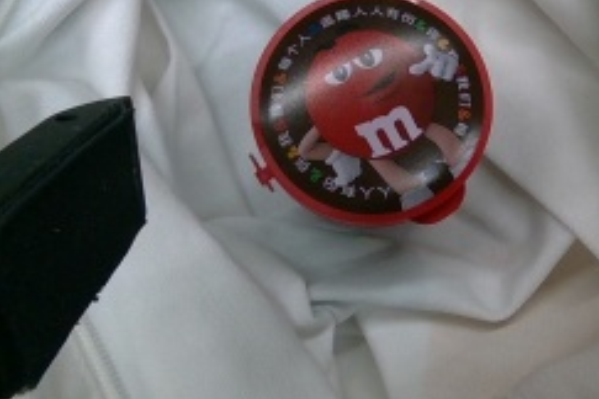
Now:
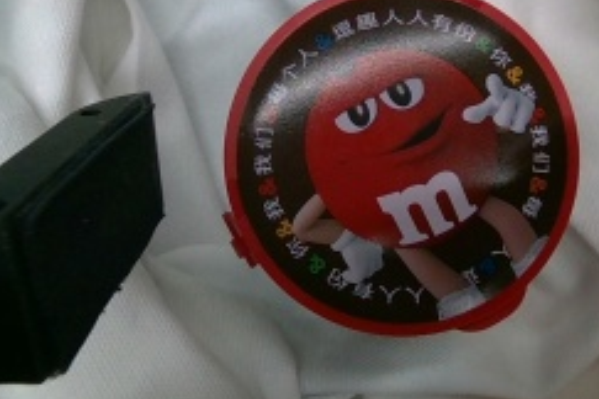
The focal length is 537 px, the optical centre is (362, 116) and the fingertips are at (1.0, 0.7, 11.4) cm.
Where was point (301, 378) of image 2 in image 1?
[309, 288]
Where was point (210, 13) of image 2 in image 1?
[228, 43]
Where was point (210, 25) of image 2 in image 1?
[228, 52]
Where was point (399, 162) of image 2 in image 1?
[368, 102]
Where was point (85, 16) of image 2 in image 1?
[138, 40]
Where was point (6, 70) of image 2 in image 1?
[82, 80]
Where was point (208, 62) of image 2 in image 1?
[227, 80]
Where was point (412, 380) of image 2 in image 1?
[396, 295]
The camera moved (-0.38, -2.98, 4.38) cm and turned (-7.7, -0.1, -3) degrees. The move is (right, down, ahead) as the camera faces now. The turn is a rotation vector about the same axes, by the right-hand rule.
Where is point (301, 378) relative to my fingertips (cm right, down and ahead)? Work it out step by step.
Same point in image 1: (309, 288)
Lens distortion: small
Without the rotation = (309, 288) rotated by (7.7, 0.1, 3) degrees = (305, 208)
Shift in y = 208 - 378 = -170 px
Pixels from centre = 208 - 116 = 92 px
Depth = (focal length · move down - pixels from centre · move ahead) / shift = (537 · (-2.98) - 92 · 4.38) / (-170) = (-1600.26 - 402.96) / (-170) = -2003.22 / (-170) = 11.8 cm
Right of the camera = (x - centre x) · depth / focal length = (301 - 362) · 11.8 / 537 = -1.3 cm
Down from the camera = (y - centre y) · depth / focal length = (378 - 116) · 11.8 / 537 = 5.8 cm
From the fingertips = (right, down, depth) - fingertips = (-1.3, 5.8, 11.8) - (1.0, 0.7, 11.4) = (-2.3, 5.1, 0.4) cm
Would the fingertips close on that exact spot? no
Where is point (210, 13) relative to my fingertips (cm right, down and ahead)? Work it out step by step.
Same point in image 1: (228, 43)
Lens distortion: small
Without the rotation = (228, 43) rotated by (7.7, 0.1, 3) degrees = (231, -39)
Shift in y = -39 - 13 = -52 px
Pixels from centre = -39 - 116 = -155 px
Depth = (focal length · move down - pixels from centre · move ahead) / shift = (537 · (-2.98) - (-155) · 4.38) / (-52) = (-1600.26 - (-678.9)) / (-52) = -921.36 / (-52) = 17.7 cm
Right of the camera = (x - centre x) · depth / focal length = (210 - 362) · 17.7 / 537 = -5.0 cm
Down from the camera = (y - centre y) · depth / focal length = (13 - 116) · 17.7 / 537 = -3.4 cm
From the fingertips = (right, down, depth) - fingertips = (-5.0, -3.4, 17.7) - (1.0, 0.7, 11.4) = (-6.0, -4.1, 6.3) cm
Would the fingertips close on that exact spot? no
